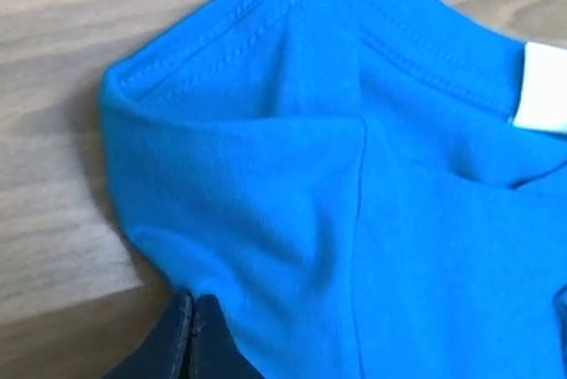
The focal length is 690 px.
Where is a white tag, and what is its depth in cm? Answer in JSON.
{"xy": [557, 81], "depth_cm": 19.9}
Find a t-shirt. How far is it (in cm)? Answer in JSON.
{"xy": [427, 265], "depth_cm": 17.9}
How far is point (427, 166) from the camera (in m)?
0.183
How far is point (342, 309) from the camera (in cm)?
15.8
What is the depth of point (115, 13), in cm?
15.2
